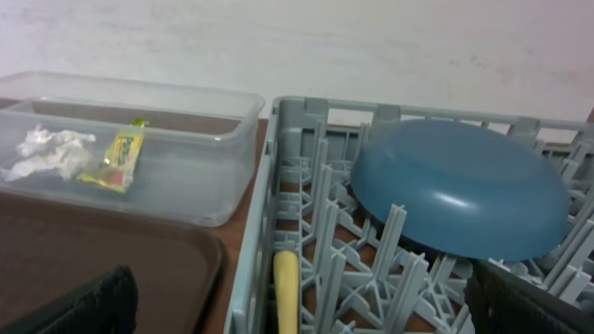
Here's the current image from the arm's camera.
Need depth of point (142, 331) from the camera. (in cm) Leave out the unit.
25.1

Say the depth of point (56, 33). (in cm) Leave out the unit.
54.3

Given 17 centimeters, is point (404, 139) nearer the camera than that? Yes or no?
No

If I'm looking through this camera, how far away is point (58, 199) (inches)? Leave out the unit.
14.3

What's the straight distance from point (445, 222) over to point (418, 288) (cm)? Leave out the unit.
6.6

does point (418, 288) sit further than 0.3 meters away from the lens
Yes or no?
No

